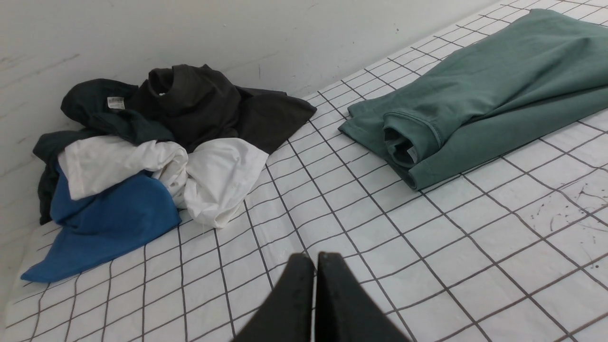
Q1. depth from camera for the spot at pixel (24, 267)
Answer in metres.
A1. About 0.629 m

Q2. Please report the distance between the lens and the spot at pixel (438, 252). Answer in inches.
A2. About 15.6 in

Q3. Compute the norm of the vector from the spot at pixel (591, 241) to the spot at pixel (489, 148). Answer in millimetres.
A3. About 137 mm

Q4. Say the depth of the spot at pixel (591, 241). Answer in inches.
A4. About 14.1 in

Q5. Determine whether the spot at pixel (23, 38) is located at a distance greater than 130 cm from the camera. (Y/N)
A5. N

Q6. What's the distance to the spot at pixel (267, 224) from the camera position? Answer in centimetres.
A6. About 51.3 cm

